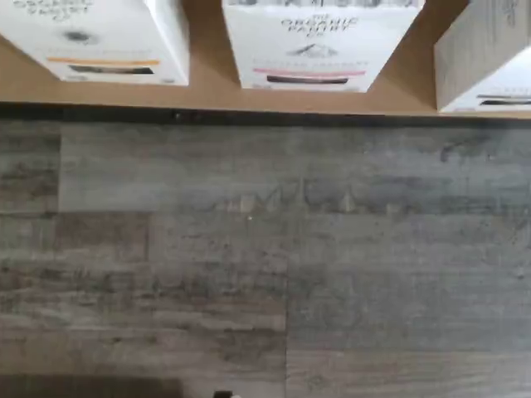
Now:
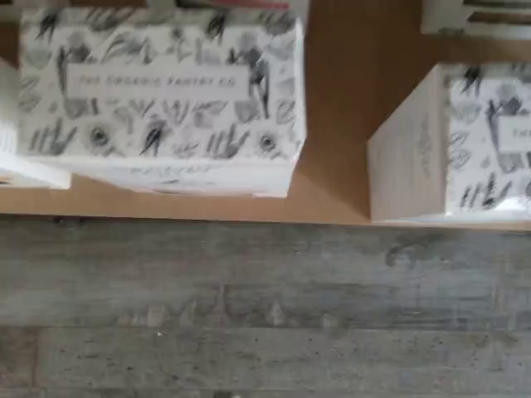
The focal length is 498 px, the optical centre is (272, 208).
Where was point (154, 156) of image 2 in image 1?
[321, 4]
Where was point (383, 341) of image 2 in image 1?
[438, 224]
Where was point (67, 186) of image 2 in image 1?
[187, 82]
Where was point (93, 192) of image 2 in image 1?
[206, 89]
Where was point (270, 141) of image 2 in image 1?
out of view
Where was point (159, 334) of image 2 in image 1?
[250, 218]
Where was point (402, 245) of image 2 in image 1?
[454, 144]
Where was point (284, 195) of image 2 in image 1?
[366, 89]
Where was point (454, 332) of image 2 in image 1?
[497, 216]
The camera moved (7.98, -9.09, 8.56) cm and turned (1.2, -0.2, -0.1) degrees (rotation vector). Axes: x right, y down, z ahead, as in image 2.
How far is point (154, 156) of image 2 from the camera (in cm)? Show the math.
Same point in image 1: (321, 4)
Lens distortion: small
With the camera's turn undone = (321, 4) rotated by (-1.2, 0.2, 0.1) degrees = (323, 16)
Shift in x = 323 − 154 = 169 px
Pixels from centre = 323 − 272 = 51 px
Depth = (focal length × move right − pixels from centre × move ahead) ÷ shift = (498 × 7.98 − 51 × 8.56) ÷ 169 = (3974.04 − 436.56) ÷ 169 = 3537.48 ÷ 169 = 20.9 cm
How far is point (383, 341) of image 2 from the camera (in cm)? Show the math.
Same point in image 1: (438, 224)
Lens distortion: small
With the camera's turn undone = (438, 224) rotated by (-1.2, 0.2, 0.1) degrees = (440, 235)
Shift in y = 235 − 341 = -106 px
Pixels from centre = 235 − 208 = 27 px
Depth = (focal length × move down − pixels from centre × move ahead) ÷ shift = (498 × (-9.09) − 27 × 8.56) ÷ (-106) = (-4526.82 − 231.12) ÷ (-106) = -4757.94 ÷ (-106) = 44.9 cm
